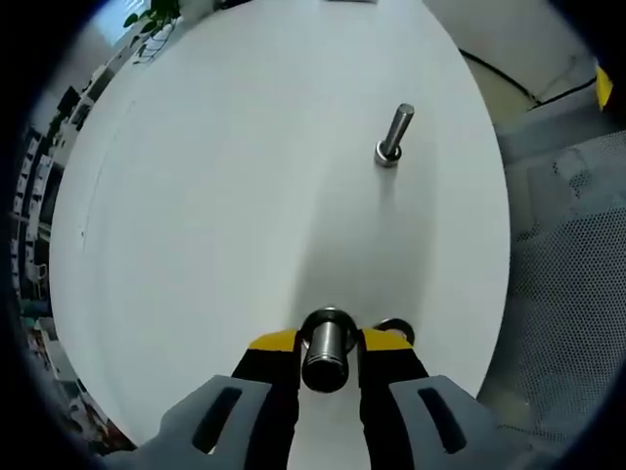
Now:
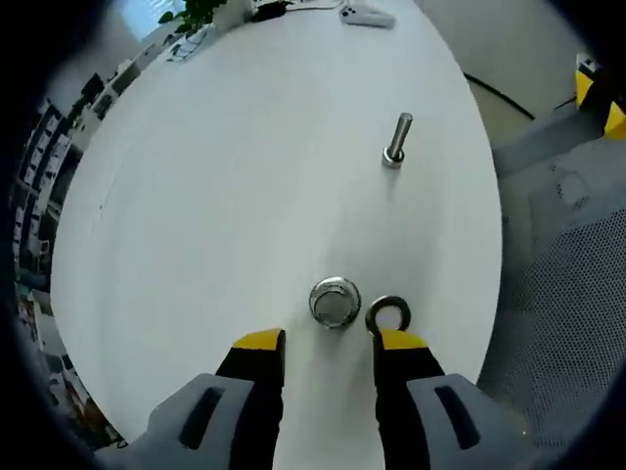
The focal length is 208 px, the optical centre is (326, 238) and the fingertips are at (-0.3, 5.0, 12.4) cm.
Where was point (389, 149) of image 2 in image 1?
[383, 144]
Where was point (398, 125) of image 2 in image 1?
[395, 119]
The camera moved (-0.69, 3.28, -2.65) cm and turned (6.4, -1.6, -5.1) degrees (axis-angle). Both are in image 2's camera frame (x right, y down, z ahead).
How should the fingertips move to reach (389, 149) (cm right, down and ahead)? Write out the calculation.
In image 1: (383, 144)
Lens distortion: too large to triangulate
Depth by eye ~ 16.4 cm
Right of the camera ~ 5.5 cm
Down from the camera ~ -7.8 cm
From the fingertips = (right, down, depth) - fingertips = (5.5, -7.8, 16.4) - (-0.3, 5.0, 12.4) = (5.8, -12.8, 4.0) cm
Between the fingers? no
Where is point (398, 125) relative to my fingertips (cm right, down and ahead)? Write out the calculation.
In image 1: (395, 119)
Lens distortion: too large to triangulate
Depth by eye ~ 13.2 cm
Right of the camera ~ 5.3 cm
Down from the camera ~ -8.4 cm
From the fingertips = (right, down, depth) - fingertips = (5.3, -8.4, 13.2) - (-0.3, 5.0, 12.4) = (5.6, -13.4, 0.8) cm
Between the fingers? no
